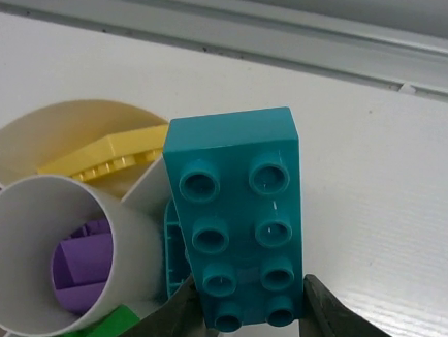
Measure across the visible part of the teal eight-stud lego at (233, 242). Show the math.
Real span ≈ 6.5 cm
Edges: (230, 113), (236, 329)
Span in pixels = √((236 − 230)² + (329 − 113)²) = 216 px
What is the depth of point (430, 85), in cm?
28.1
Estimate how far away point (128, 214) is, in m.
0.174
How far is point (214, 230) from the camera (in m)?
0.102
